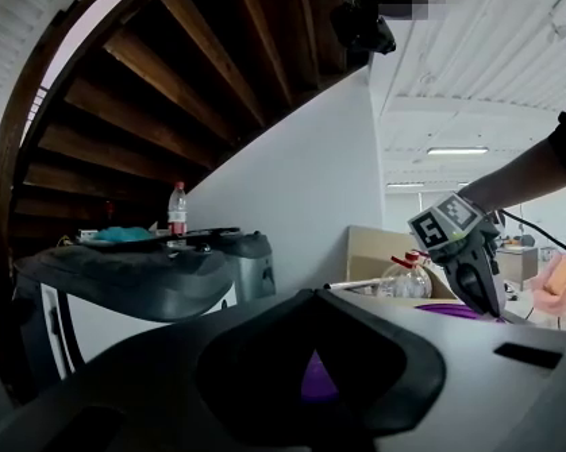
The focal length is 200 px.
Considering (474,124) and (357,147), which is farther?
(474,124)

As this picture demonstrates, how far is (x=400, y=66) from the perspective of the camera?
1099 millimetres

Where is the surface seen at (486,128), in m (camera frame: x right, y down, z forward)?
(3.244, -1.441, 2.050)

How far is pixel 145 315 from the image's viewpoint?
0.354 m

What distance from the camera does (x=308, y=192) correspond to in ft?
4.920

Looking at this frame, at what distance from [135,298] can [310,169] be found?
53.30 inches

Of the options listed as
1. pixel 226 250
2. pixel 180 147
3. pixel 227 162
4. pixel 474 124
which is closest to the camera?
pixel 226 250

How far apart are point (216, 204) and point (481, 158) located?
17.790 ft

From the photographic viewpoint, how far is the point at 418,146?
308.3 cm

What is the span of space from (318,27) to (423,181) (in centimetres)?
489.4

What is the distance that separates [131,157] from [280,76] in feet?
3.521

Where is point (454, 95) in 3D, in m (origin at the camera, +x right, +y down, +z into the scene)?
(1.974, -1.466, 1.545)

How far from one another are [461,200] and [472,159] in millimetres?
5300

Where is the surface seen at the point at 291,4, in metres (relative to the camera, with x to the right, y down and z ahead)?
(0.000, -1.064, 0.643)

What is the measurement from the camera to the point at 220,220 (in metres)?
1.635

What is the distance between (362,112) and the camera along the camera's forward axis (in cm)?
139.1

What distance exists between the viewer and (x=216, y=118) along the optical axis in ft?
4.018

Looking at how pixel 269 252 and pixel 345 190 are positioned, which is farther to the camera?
pixel 345 190

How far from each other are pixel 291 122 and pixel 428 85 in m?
1.621

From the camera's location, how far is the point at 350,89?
1382 mm

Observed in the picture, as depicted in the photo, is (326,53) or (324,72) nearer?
(326,53)

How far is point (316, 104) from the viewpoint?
142.7 centimetres

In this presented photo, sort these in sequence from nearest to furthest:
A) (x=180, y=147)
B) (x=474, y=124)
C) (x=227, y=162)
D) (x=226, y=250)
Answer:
1. (x=226, y=250)
2. (x=180, y=147)
3. (x=227, y=162)
4. (x=474, y=124)
